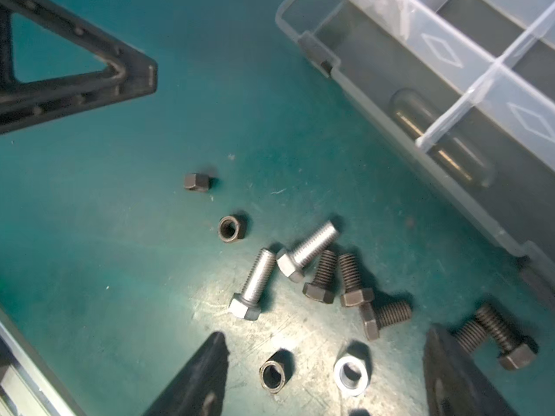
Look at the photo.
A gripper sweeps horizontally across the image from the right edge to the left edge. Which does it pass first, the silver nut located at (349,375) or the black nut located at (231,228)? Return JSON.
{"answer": "the silver nut"}
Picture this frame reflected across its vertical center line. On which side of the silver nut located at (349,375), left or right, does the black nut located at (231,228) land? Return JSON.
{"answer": "right"}
